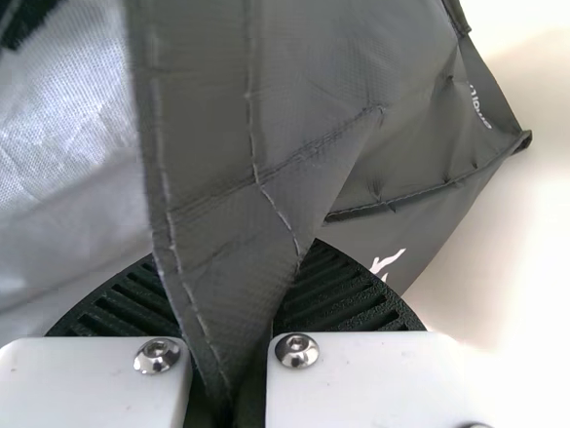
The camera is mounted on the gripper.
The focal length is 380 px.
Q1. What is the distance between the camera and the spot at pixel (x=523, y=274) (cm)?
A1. 32.7

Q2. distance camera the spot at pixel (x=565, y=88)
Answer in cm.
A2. 35.5

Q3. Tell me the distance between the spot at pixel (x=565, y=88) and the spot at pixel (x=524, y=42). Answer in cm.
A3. 7.1

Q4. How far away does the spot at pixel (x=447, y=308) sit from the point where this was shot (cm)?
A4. 35.3

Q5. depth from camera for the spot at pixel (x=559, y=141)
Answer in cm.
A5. 34.3

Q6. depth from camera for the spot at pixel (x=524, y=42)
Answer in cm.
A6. 39.2

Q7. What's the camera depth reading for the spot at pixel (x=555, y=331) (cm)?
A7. 30.2

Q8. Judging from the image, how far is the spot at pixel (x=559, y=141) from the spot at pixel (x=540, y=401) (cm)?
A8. 21.9

